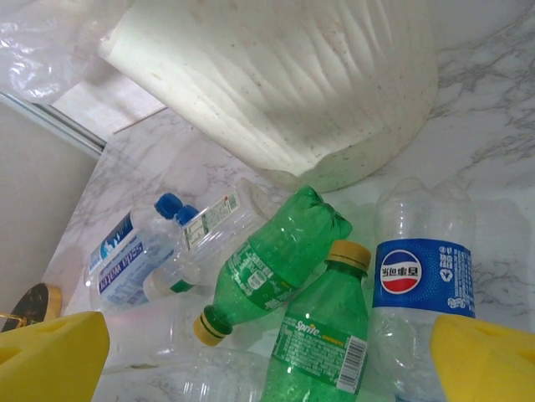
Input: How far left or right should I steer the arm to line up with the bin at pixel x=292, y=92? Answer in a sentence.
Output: The off-center distance of the bin from the gripper centerline is 0.6 inches right.
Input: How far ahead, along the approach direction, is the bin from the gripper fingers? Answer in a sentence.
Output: The approach-axis offset between the TCP and the bin is 6.4 inches.
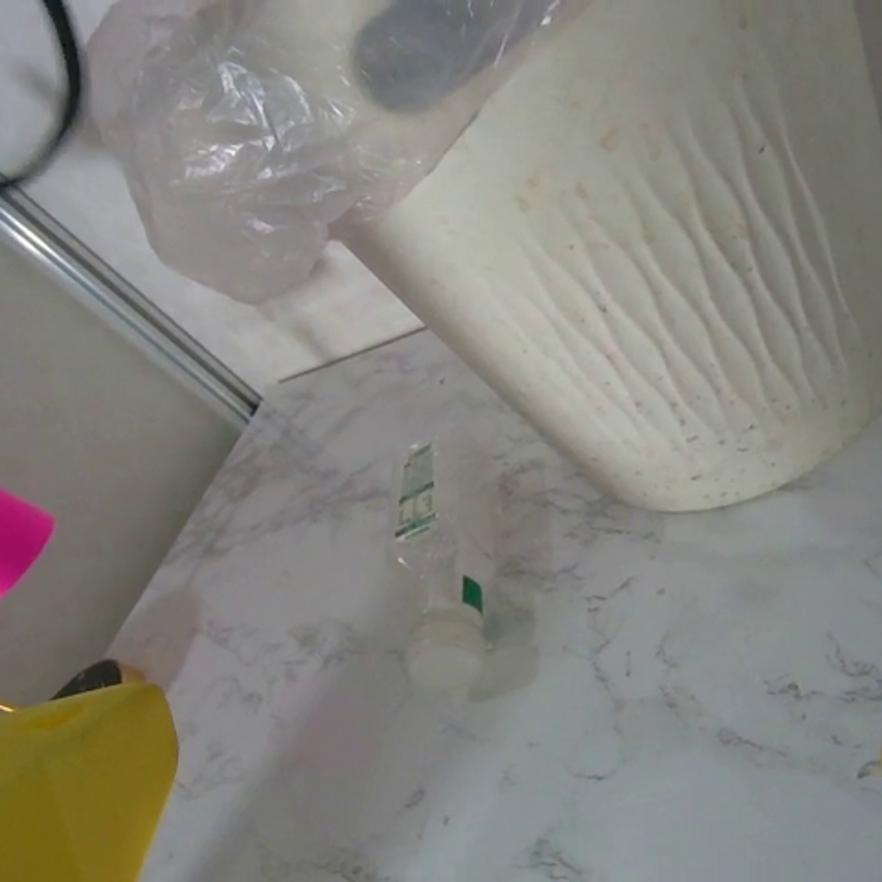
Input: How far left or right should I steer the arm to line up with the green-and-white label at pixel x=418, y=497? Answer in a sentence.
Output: The off-center distance of the green-and-white label at pixel x=418, y=497 from the gripper centerline is 2.7 inches left.
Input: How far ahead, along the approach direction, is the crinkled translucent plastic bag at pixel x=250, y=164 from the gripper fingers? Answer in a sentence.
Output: The approach-axis offset between the TCP and the crinkled translucent plastic bag at pixel x=250, y=164 is 6.5 inches.
